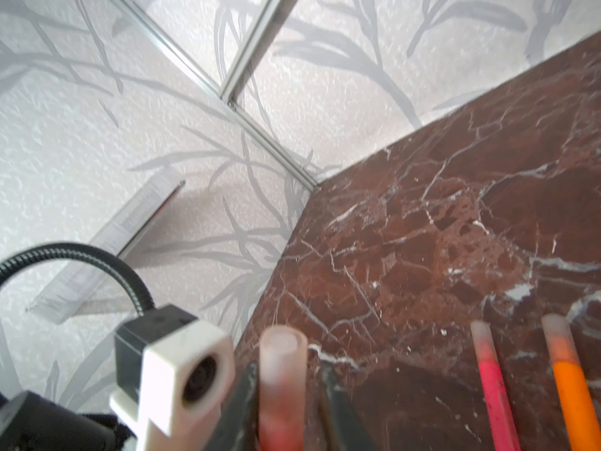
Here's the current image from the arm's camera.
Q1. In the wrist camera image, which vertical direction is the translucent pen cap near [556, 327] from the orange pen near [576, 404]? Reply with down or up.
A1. Up.

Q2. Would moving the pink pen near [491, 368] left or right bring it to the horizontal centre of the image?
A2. Left.

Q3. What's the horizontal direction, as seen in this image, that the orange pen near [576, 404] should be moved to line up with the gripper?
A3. Left.

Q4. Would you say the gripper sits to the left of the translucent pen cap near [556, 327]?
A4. Yes.

